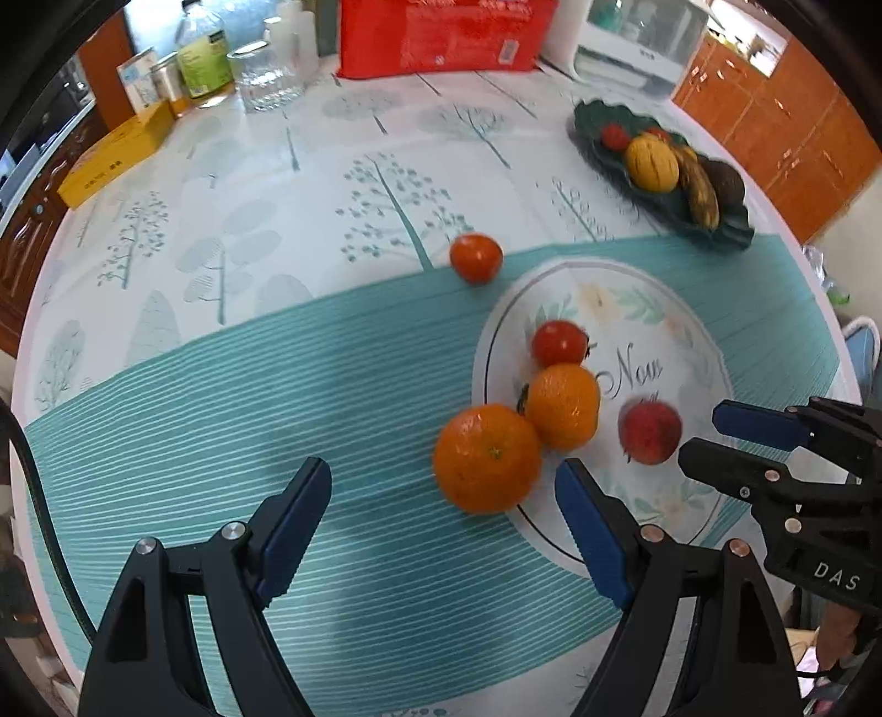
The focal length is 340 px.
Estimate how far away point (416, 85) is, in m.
0.286
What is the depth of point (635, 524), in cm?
7.3
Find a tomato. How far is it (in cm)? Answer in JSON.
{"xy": [476, 257], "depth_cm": 17.1}
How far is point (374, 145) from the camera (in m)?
0.232
